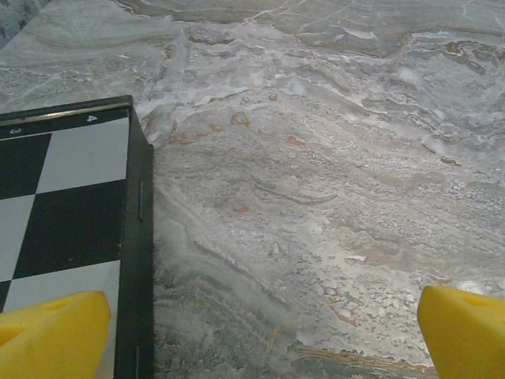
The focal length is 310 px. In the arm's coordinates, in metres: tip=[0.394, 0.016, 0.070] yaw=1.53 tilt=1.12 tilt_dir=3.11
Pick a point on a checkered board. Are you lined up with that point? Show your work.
Checkered board: pixel (63, 213)
Going straight down, the gripper lands at: (262, 346)
Error right in the image ≈ -0.085 m
Error up in the image ≈ 0.044 m
Image right, in the arm's axes = (cos(yaw), sin(yaw)) = (cos(1.53), sin(1.53)) = (0.041, 0.999)
Image up, in the arm's axes = (-sin(yaw), cos(yaw)) = (-0.999, 0.041)
Move = error right * image right + error up * image up = -0.085 * (0.041, 0.999) + 0.044 * (-0.999, 0.041) = (-0.047, -0.083) m
Target = tip + move = (0.394, 0.016) + (-0.047, -0.083) = (0.347, -0.067) m
Distance to move = sqrt((-0.047)^2 + (-0.083)^2) = 0.095 m
Lined up (within 0.02 m)? 0.095 >= 0.02, so no
